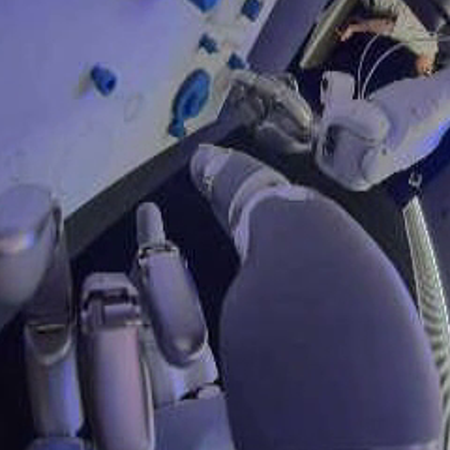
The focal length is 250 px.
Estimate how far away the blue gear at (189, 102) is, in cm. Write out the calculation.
Real size ≈ 7.5 cm
Edge pixels: (173, 135), (204, 72)
Size in pixels = √((204 − 173)² + (135 − 72)²) = 70 px
Distance from the camera = focal length × real size / size in pixels = 250 × 7.5 / 70 = 26.8 cm
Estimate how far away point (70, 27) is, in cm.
9.8
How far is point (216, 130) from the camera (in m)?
0.519
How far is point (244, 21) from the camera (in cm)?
26.5
